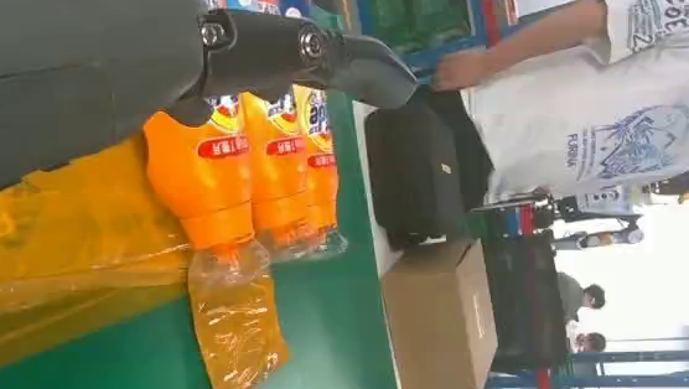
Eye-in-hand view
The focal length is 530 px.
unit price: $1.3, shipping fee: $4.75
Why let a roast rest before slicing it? Resting helps the meat hold onto its juices so it stays moist when cut.
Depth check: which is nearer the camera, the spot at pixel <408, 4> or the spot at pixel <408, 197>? The spot at pixel <408, 197>
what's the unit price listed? $1.3
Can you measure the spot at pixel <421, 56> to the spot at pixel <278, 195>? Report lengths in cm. 230.3 centimeters
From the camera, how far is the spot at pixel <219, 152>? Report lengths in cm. 36.9 centimeters
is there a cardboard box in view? Yes, there is.
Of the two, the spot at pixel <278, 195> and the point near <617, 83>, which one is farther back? The point near <617, 83>
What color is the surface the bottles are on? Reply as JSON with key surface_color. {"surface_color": "green"}
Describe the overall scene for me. A dark robot gripper reaches over a row of orange bottles with red labels on a green surface, with orange plastic wrap nearby. Past the green surface are a black bag or case and an open cardboard box, with someone in white standing close by. The image is rotated sideways, and a couple of people are visible in the background.
